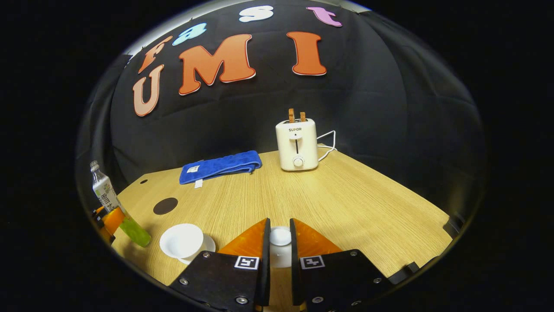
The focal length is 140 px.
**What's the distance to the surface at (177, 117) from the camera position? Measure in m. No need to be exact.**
Approximately 0.54 m

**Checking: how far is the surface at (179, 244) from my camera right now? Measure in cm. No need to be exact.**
Approximately 12 cm

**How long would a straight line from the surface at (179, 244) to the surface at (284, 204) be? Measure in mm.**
Approximately 241 mm

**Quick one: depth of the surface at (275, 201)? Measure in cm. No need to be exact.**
Approximately 32 cm

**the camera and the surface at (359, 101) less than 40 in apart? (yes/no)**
Yes

